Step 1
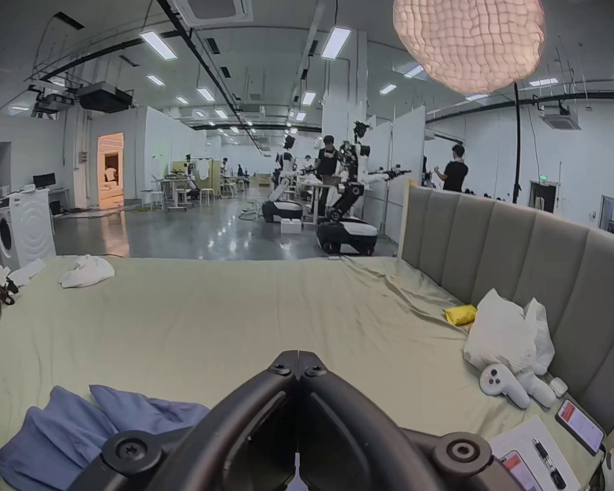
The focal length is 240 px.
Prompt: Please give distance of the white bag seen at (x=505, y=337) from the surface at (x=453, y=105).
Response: 26.4 ft

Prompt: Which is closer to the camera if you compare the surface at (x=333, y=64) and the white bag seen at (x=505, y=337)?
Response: the white bag seen at (x=505, y=337)

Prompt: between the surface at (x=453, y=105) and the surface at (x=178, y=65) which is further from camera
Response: the surface at (x=453, y=105)

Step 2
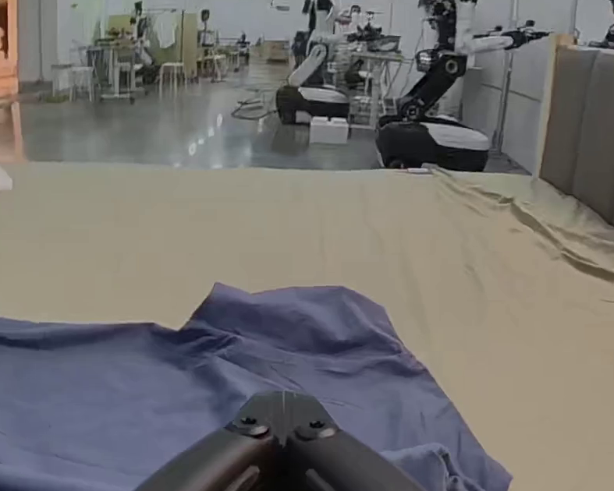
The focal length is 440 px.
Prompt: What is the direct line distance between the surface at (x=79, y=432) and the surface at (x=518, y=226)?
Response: 2.4 ft

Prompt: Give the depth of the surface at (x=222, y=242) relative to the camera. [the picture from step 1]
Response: 10.1 ft

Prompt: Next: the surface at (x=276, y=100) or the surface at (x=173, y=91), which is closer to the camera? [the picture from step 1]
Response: the surface at (x=173, y=91)

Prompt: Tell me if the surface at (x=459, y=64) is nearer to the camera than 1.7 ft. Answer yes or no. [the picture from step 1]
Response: no

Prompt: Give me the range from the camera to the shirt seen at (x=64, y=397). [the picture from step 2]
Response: 1.1 ft

